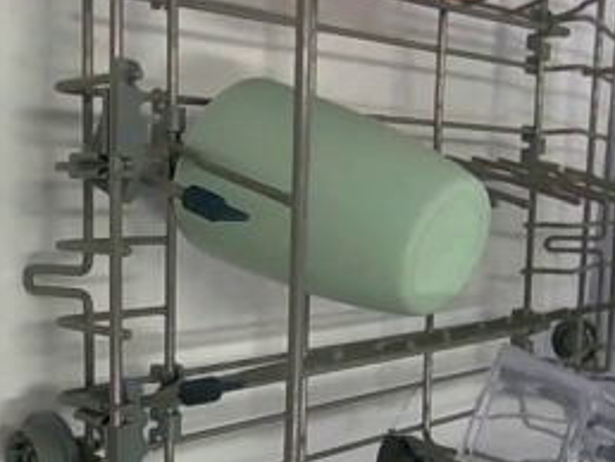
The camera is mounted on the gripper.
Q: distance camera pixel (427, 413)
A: Depth: 572 mm.
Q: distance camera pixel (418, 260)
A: Depth: 332 mm.
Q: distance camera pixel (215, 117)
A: Depth: 362 mm.
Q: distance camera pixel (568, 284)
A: Depth: 725 mm.
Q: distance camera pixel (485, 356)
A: Depth: 653 mm.
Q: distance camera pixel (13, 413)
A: Depth: 376 mm.
